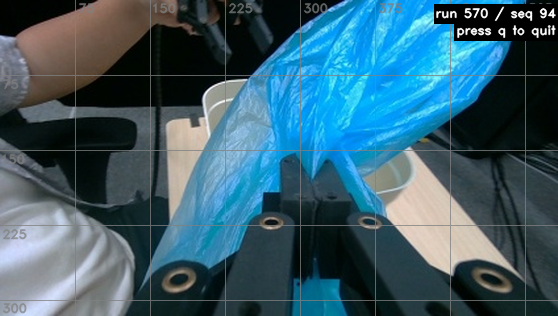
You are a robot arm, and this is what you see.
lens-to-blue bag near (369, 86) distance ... 126 millimetres
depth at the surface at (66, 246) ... 360 millimetres
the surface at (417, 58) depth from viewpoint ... 129 millimetres
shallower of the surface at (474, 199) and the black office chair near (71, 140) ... The black office chair near (71, 140)
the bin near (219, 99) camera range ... 304 millimetres
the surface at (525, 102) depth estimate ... 1429 millimetres
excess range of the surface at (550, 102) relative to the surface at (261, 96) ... 1301 millimetres
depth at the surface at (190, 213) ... 155 millimetres
